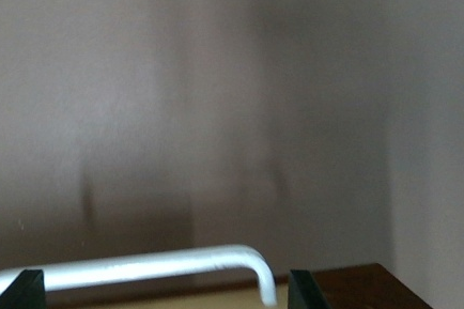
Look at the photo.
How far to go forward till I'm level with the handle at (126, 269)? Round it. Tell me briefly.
Still 0.07m.
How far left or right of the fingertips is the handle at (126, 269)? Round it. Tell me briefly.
Roughly 0.03m left for the handle at (126, 269).
